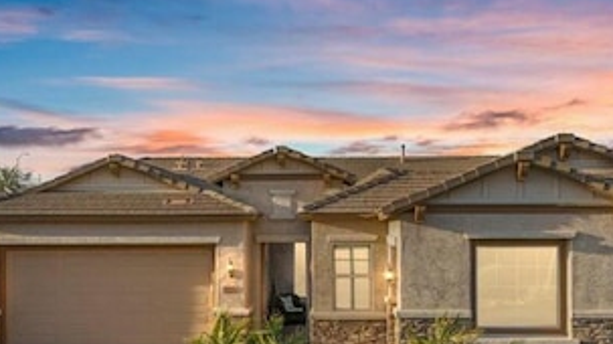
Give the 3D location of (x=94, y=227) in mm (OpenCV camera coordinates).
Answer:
(-4639, 1226, 20243)

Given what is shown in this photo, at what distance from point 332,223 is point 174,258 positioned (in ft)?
12.1

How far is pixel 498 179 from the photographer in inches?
647

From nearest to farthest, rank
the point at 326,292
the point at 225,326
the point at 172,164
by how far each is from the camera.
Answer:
the point at 225,326 < the point at 326,292 < the point at 172,164

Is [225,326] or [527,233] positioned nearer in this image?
[225,326]

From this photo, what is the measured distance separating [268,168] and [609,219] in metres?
11.7

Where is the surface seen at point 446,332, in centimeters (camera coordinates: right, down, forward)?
(204, 235, 1332)

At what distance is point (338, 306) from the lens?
19.9 meters

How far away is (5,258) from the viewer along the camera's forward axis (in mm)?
20534

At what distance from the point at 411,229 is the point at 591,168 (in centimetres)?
732

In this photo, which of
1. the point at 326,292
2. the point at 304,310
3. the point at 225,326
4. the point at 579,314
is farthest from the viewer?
the point at 304,310

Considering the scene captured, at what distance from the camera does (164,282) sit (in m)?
20.7

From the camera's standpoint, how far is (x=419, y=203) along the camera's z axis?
53.4 ft

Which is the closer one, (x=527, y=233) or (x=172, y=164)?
(x=527, y=233)

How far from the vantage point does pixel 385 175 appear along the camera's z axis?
2117 centimetres

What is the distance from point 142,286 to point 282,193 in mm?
6164

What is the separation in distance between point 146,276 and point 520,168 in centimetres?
893

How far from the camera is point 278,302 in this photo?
92.3 feet

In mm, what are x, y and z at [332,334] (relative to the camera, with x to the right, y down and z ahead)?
(569, 3522, 19750)

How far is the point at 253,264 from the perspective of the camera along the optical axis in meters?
21.4

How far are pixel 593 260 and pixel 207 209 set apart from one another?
8.40 m

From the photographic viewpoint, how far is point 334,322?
1975cm
